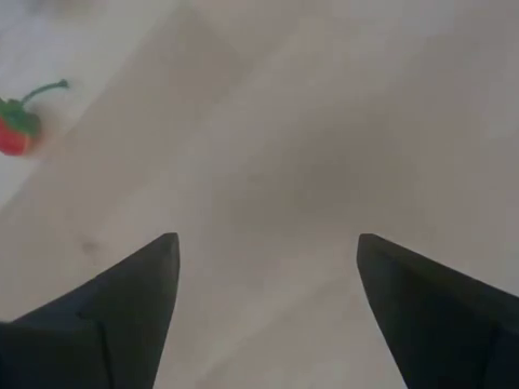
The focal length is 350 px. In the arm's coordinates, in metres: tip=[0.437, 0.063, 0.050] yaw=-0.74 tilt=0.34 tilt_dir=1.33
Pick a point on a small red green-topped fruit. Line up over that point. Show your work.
Small red green-topped fruit: pixel (11, 124)
Spot straight below the gripper: (270, 223)
Error right in the image ≈ -0.127 m
Error up in the image ≈ 0.048 m
Image right, in the arm's axes = (cos(yaw), sin(yaw)) = (cos(-0.74), sin(-0.74)) = (0.738, -0.674)
Image up, in the arm's axes = (-sin(yaw), cos(yaw)) = (0.674, 0.738)
Move = error right * image right + error up * image up = -0.127 * (0.738, -0.674) + 0.048 * (0.674, 0.738) = (-0.061, 0.121) m
New position = tip + move = (0.437, 0.063) + (-0.061, 0.121) = (0.376, 0.184) m
Length of the move = sqrt((-0.061)^2 + 0.121^2) = 0.136 m
Lined up to begin with (within 0.02 m)? 0.136 >= 0.02, so no
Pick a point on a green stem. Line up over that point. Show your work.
Green stem: pixel (62, 84)
Spot straight below the gripper: (270, 223)
Error right in the image ≈ -0.104 m
Error up in the image ≈ 0.068 m
Image right, in the arm's axes = (cos(yaw), sin(yaw)) = (cos(-0.74), sin(-0.74)) = (0.738, -0.674)
Image up, in the arm's axes = (-sin(yaw), cos(yaw)) = (0.674, 0.738)
Move = error right * image right + error up * image up = -0.104 * (0.738, -0.674) + 0.068 * (0.674, 0.738) = (-0.031, 0.120) m
New position = tip + move = (0.437, 0.063) + (-0.031, 0.120) = (0.406, 0.183) m
Length of the move = sqrt((-0.031)^2 + 0.120^2) = 0.124 m
Lined up to begin with (within 0.02 m)? 0.124 >= 0.02, so no
